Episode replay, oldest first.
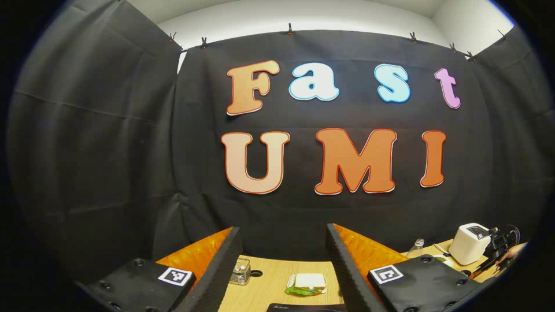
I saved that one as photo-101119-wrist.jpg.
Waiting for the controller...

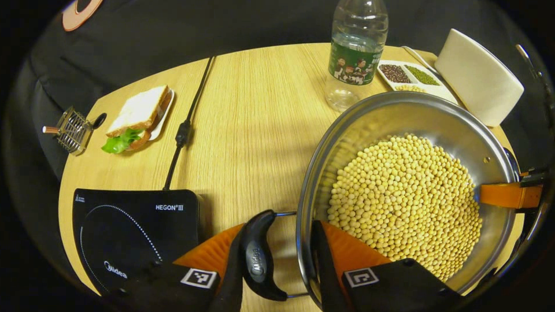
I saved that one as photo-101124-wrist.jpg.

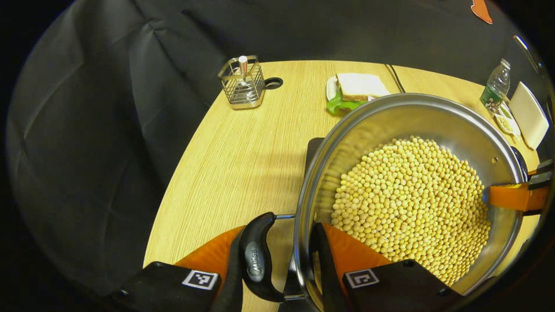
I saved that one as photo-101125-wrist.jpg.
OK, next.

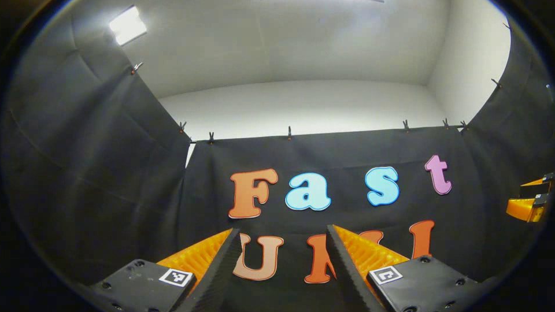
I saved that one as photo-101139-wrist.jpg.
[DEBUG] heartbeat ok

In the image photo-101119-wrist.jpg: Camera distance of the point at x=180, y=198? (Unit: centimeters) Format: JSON {"value_cm": 75.5}
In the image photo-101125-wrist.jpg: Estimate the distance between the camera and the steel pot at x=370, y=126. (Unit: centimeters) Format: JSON {"value_cm": 17.1}
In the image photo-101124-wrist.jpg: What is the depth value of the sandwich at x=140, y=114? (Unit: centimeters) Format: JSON {"value_cm": 22.2}
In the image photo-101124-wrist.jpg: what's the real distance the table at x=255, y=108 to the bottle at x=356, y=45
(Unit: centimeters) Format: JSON {"value_cm": 16.0}
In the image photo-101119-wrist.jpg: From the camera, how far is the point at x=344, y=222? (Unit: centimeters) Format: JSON {"value_cm": 66.4}
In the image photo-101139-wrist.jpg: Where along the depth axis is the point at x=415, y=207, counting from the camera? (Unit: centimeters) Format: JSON {"value_cm": 56.0}
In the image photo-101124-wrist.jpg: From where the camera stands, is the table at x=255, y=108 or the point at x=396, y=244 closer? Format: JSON {"value": "point at x=396, y=244"}
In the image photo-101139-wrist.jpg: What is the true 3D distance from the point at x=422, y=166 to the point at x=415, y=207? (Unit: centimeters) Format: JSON {"value_cm": 22.2}
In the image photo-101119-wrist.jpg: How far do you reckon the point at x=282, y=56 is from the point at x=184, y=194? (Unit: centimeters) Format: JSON {"value_cm": 82.8}
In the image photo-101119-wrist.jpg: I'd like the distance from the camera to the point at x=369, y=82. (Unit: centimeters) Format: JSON {"value_cm": 62.2}
